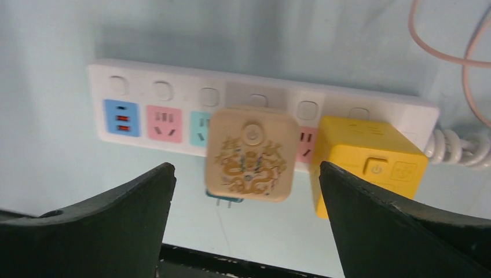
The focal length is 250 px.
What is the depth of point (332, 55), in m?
0.22
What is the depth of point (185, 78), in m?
0.21
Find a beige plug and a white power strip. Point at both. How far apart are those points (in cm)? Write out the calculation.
Beige plug: at (251, 153), depth ≈ 15.5 cm
White power strip: at (133, 87), depth ≈ 22.0 cm
Offset across the image ≈ 11.7 cm
Depth offset = 22.0 − 15.5 = 6.5 cm
Straight-line distance = √(offset across the image² + depth offset²) = √(11.7² + 6.5²) = 13.4 cm
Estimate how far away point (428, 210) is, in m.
0.08
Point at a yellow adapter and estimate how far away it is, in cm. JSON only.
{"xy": [365, 161], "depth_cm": 15.6}
